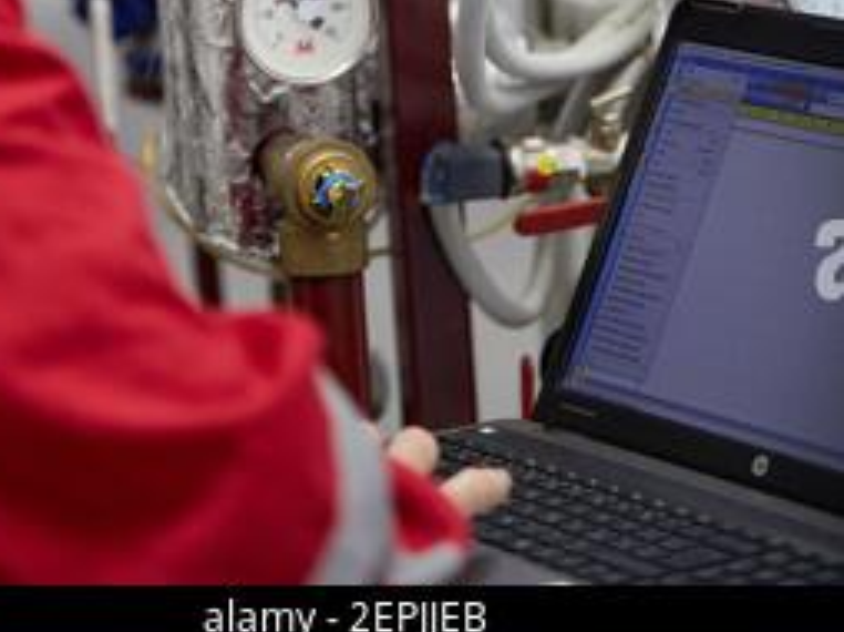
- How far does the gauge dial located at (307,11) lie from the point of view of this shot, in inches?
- 111.8 inches
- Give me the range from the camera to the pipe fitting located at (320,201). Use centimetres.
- 280.5 centimetres
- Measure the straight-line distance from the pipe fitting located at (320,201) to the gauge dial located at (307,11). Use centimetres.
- 13.4 centimetres
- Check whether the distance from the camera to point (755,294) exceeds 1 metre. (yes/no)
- yes
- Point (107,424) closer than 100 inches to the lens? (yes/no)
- yes
